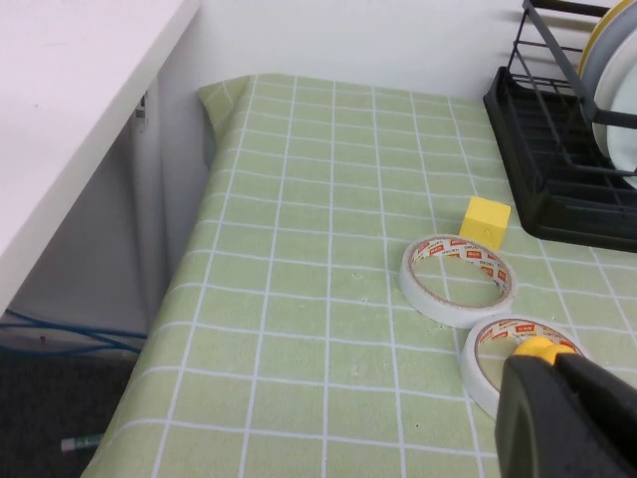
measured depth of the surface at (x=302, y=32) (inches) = 30.4
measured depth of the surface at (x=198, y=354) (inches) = 16.5
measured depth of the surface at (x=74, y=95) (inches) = 20.6
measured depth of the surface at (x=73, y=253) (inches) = 44.0
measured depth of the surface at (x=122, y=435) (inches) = 14.7
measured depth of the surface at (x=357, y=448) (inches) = 14.8
